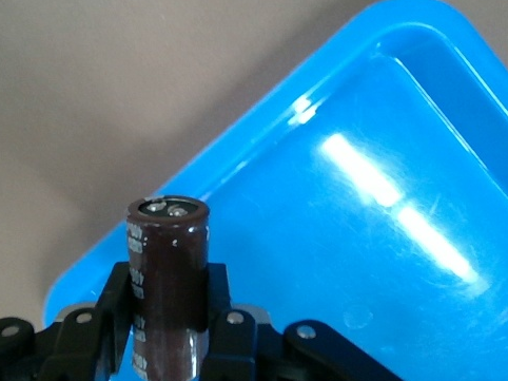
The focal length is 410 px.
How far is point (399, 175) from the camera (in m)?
0.223
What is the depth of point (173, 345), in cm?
14.4
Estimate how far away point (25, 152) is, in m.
0.231
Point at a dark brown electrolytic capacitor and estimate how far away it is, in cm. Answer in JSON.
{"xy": [167, 227], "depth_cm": 13.6}
